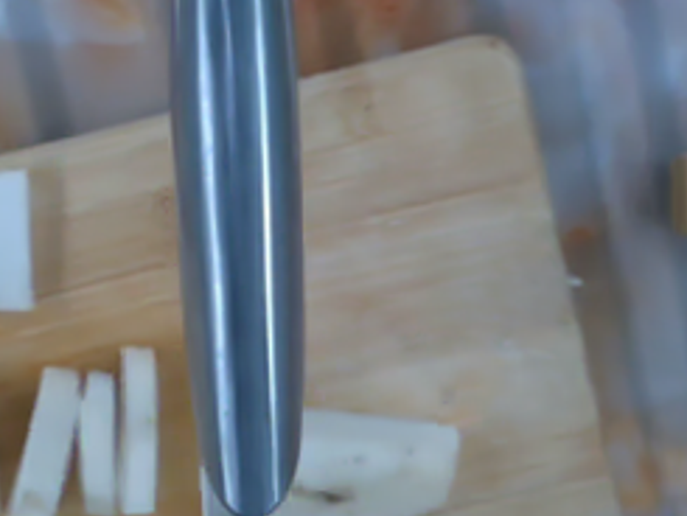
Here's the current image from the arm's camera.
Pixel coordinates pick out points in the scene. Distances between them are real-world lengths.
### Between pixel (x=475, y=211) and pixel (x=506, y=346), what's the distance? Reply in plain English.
The direct distance between pixel (x=475, y=211) and pixel (x=506, y=346) works out to 3.6 cm.

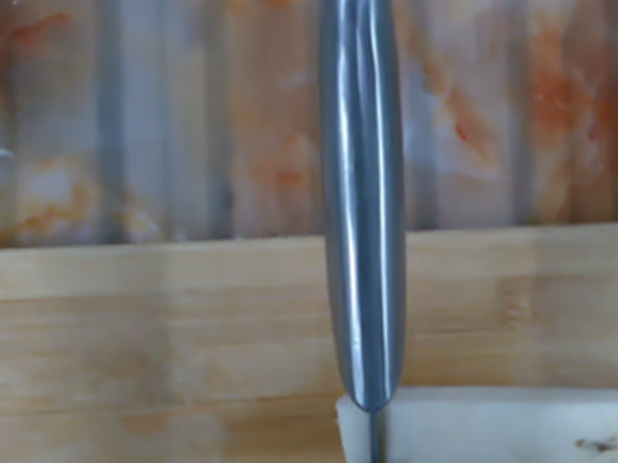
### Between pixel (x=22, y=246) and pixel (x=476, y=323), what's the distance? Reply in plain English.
The direct distance between pixel (x=22, y=246) and pixel (x=476, y=323) works out to 17.4 cm.

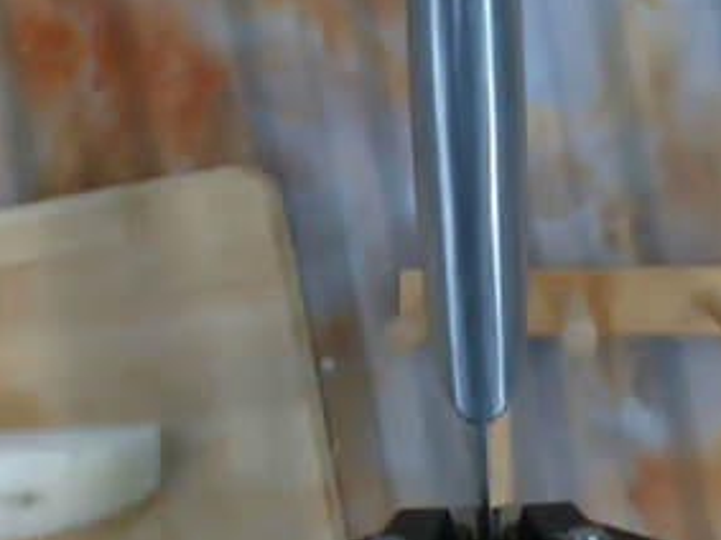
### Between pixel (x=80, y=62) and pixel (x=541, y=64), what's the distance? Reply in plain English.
The direct distance between pixel (x=80, y=62) and pixel (x=541, y=64) works out to 15.5 cm.

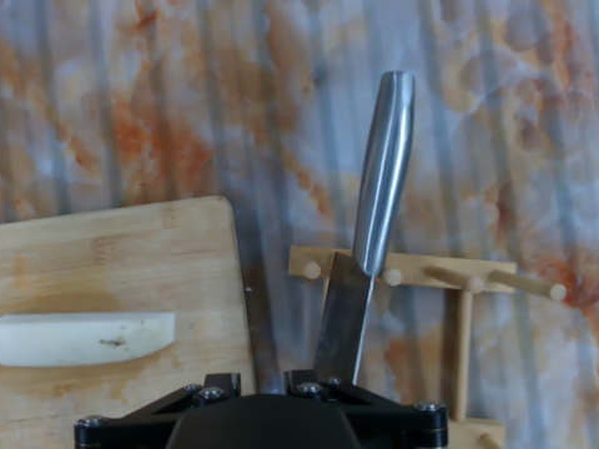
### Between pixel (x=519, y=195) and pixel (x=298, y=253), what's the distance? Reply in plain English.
The direct distance between pixel (x=519, y=195) and pixel (x=298, y=253) works out to 16.5 cm.

